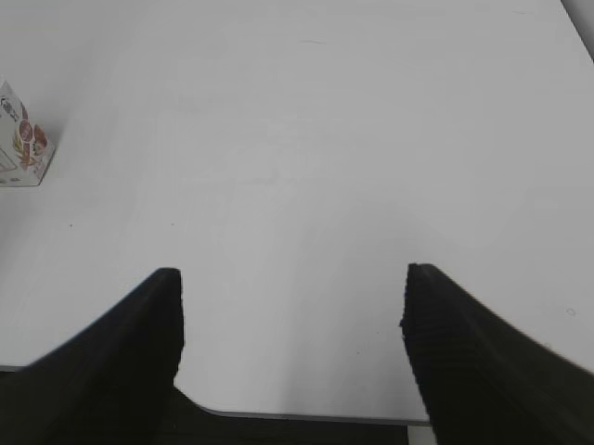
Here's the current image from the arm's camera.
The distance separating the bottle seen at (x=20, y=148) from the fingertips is 37.0 centimetres.
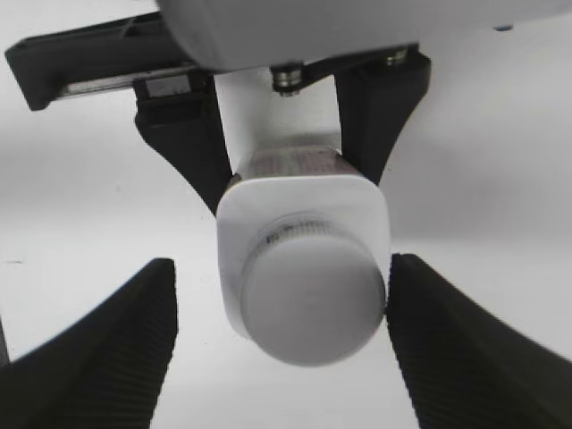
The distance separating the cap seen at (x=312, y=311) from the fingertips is 1.3 centimetres.
